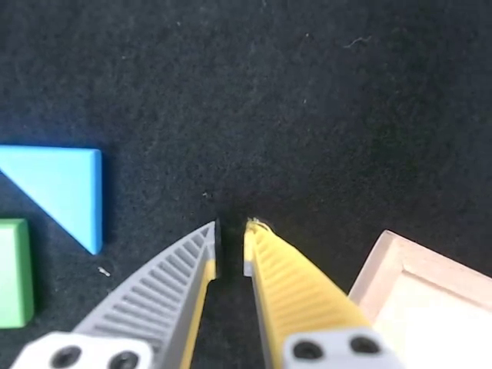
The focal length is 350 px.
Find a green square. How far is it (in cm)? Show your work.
Position in the image: (14, 273)
Endpoints: (17, 218), (17, 327)
Apparent size = 327 - 218 = 109 px
Actual size ~ 3.6 cm
Distance = focal length * actual size / apparent size = 350 * 3.6 / 109 = 11.6 cm
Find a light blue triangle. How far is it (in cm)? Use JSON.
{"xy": [61, 184], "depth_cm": 11.0}
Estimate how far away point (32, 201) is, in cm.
11.8
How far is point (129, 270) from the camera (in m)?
0.125
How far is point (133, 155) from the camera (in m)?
0.119
